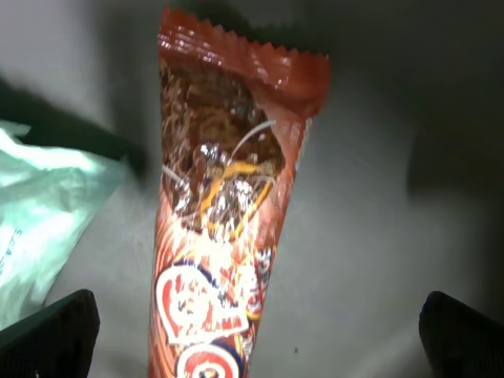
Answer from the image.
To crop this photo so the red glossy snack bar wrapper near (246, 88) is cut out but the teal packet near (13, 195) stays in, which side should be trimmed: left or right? Right.
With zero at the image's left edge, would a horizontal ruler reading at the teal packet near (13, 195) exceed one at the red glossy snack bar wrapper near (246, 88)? No.
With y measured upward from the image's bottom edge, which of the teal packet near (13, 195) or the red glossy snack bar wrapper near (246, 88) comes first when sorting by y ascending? The teal packet.
